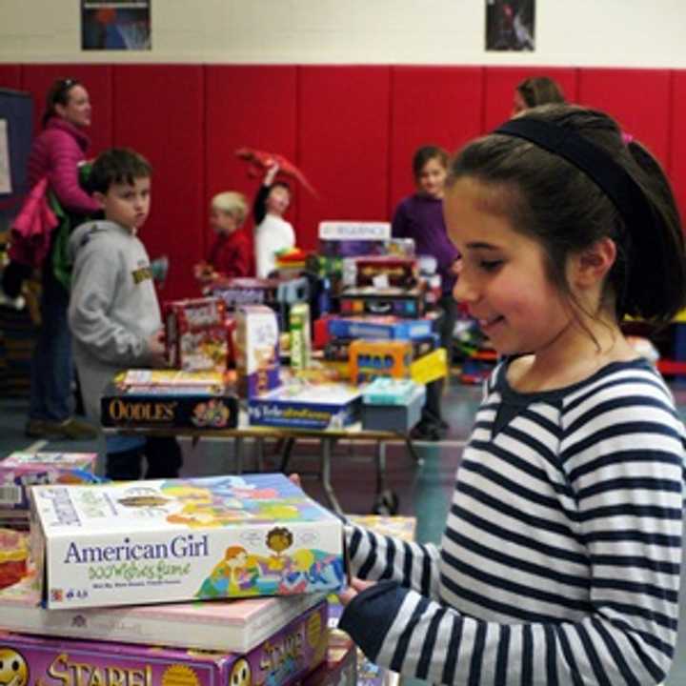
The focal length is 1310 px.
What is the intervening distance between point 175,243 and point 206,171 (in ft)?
1.80

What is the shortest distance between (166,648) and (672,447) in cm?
55

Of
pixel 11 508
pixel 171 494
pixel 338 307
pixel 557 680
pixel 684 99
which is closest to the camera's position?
pixel 557 680

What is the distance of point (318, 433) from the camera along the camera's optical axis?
12.5 feet

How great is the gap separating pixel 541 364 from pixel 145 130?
794cm

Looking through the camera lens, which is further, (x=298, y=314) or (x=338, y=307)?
(x=338, y=307)

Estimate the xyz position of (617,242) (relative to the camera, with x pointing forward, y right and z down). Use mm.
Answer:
(1378, 288, -105)

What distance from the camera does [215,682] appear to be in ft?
4.38

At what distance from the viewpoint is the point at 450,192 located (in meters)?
1.43

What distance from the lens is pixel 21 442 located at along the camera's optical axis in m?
6.39

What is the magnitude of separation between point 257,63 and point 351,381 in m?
5.47

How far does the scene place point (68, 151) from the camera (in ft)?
20.3

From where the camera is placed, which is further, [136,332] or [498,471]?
[136,332]

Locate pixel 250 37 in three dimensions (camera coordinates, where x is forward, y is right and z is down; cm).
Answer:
(920, -65, -214)

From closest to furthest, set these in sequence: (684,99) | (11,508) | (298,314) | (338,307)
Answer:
(11,508)
(298,314)
(338,307)
(684,99)

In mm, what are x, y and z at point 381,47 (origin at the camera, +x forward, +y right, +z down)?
(9211, 271, -2075)

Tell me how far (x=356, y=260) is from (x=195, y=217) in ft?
14.2

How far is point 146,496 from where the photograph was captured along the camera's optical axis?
1.52 metres

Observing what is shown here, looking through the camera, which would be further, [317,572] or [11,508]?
[11,508]

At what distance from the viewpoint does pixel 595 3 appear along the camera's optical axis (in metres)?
9.16

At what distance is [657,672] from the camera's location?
49.8 inches

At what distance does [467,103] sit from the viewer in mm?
8977

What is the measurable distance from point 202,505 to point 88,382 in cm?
296
